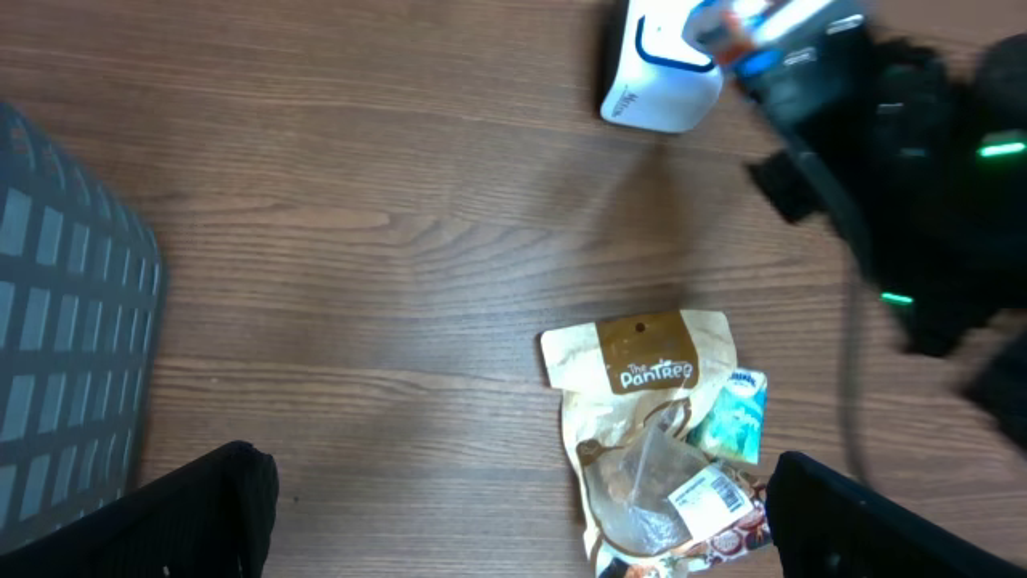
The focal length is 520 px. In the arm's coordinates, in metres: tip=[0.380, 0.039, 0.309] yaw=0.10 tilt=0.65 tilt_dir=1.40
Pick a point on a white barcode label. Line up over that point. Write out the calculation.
White barcode label: pixel (711, 503)
Where the gripper would land: (432, 399)
Error right in the picture ≈ 0.194 m
Error up in the picture ≈ -0.070 m
Picture right, in the arm's axes = (cos(yaw), sin(yaw)) = (cos(0.10), sin(0.10)) = (0.995, 0.100)
Picture up, in the arm's axes = (-sin(yaw), cos(yaw)) = (-0.100, 0.995)
Move = error right * picture right + error up * picture up = 0.194 * (0.995, 0.100) + (-0.070) * (-0.100, 0.995) = (0.200, -0.050) m
Goal = tip + move = (0.380, 0.039) + (0.200, -0.050) = (0.580, -0.011) m
Length of the move = sqrt(0.200^2 + (-0.050)^2) = 0.206 m
Lined up already (within 0.02 m)? 0.206 >= 0.02, so no
